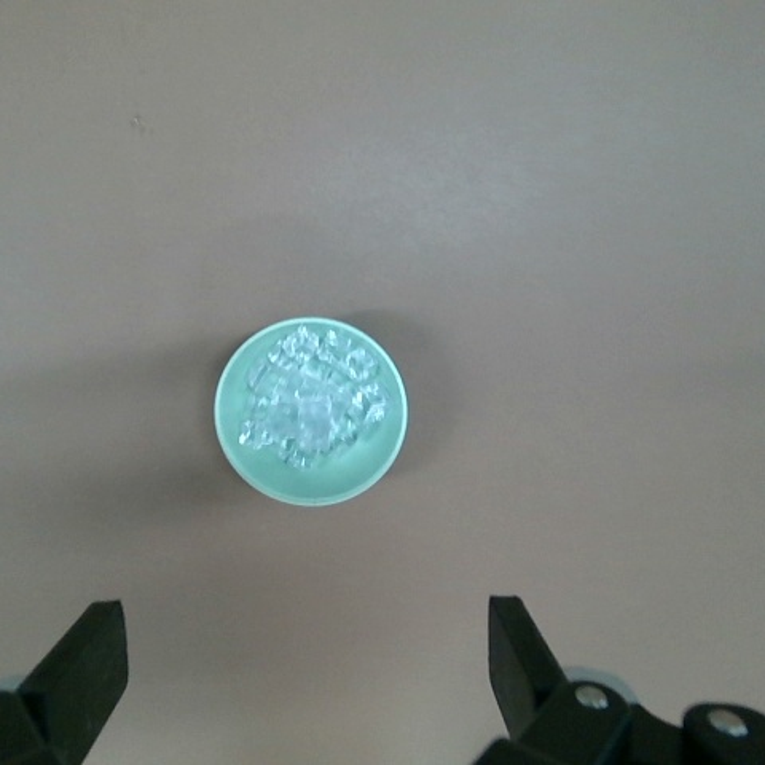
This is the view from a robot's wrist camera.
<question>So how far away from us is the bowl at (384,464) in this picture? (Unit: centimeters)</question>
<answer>~43.8 cm</answer>
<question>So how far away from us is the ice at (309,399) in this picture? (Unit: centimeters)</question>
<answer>~45.5 cm</answer>
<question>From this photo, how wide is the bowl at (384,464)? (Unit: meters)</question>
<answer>~0.136 m</answer>
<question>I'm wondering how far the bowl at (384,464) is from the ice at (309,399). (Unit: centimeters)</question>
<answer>~7.3 cm</answer>
